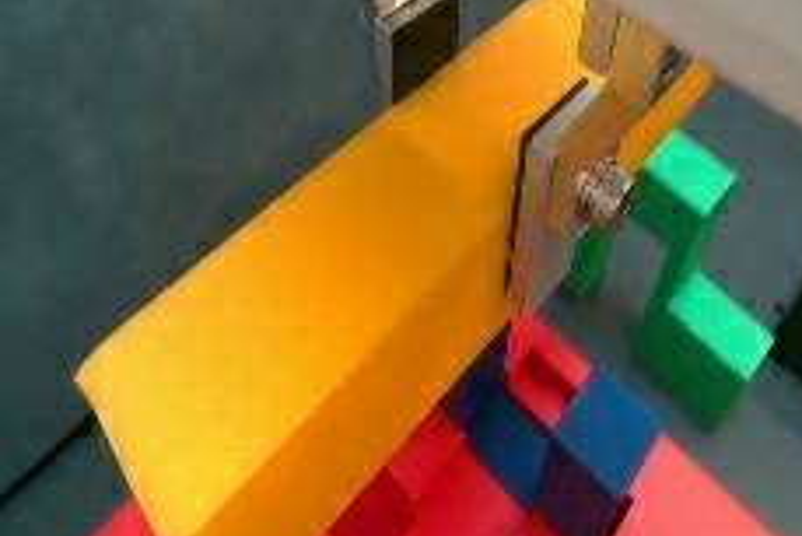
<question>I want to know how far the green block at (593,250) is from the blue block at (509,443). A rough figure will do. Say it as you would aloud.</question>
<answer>twelve centimetres</answer>
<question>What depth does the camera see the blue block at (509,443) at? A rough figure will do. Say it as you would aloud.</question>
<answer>twenty-seven centimetres</answer>
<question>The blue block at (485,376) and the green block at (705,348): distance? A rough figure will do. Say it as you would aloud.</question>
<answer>thirteen centimetres</answer>
